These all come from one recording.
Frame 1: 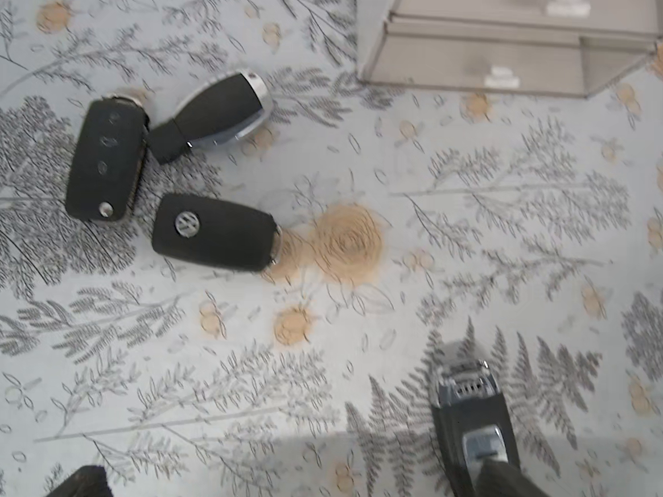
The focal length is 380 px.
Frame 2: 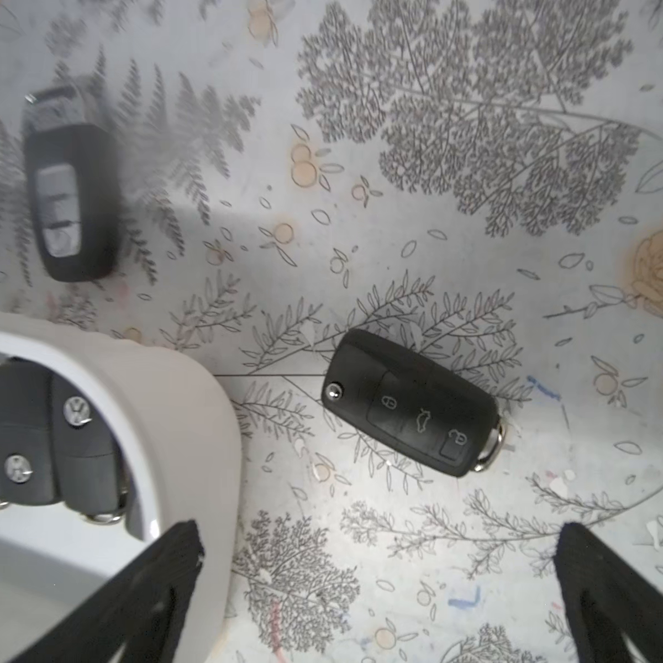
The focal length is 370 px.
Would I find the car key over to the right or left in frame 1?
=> left
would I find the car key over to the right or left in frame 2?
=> right
